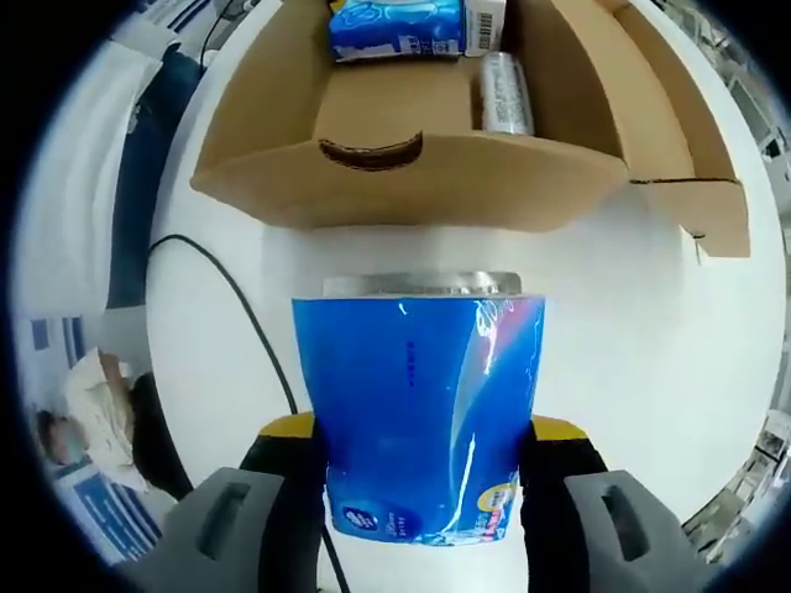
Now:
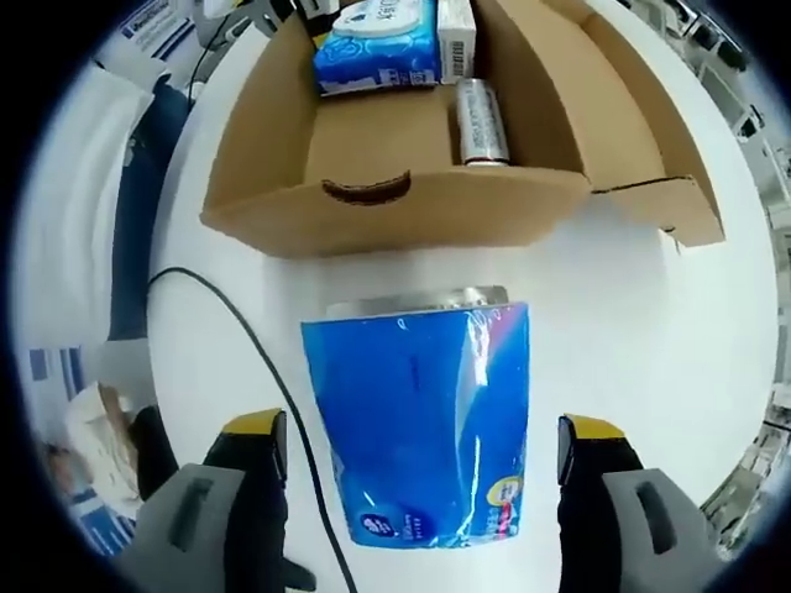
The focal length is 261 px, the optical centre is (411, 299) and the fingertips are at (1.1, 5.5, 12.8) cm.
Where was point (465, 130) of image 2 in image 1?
[488, 103]
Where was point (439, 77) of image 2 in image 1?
[463, 48]
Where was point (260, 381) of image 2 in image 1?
[255, 356]
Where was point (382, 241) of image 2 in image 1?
[387, 214]
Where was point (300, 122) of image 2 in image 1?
[311, 86]
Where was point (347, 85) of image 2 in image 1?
[364, 51]
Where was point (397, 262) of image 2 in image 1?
[403, 238]
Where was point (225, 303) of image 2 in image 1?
[222, 273]
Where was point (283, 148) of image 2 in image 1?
[290, 111]
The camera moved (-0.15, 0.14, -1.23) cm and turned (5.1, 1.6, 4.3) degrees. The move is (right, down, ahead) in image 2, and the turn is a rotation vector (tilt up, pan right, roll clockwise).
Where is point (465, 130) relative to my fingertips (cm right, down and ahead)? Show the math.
Same point in image 1: (488, 103)
Lens distortion: too large to triangulate
Depth ≈ 13.5 cm
Right of the camera ≈ 3.3 cm
Down from the camera ≈ -10.5 cm
From the fingertips = (right, down, depth) - fingertips = (3.3, -10.5, 13.5) - (1.1, 5.5, 12.8) = (2.2, -16.0, 0.7) cm
Would the fingertips close on that exact spot? no
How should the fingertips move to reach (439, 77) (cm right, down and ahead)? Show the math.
Same point in image 1: (463, 48)
Lens distortion: too large to triangulate
Depth ≈ 15.0 cm
Right of the camera ≈ 2.2 cm
Down from the camera ≈ -17.7 cm
From the fingertips = (right, down, depth) - fingertips = (2.2, -17.7, 15.0) - (1.1, 5.5, 12.8) = (1.1, -23.2, 2.2) cm
Would the fingertips close on that exact spot? no
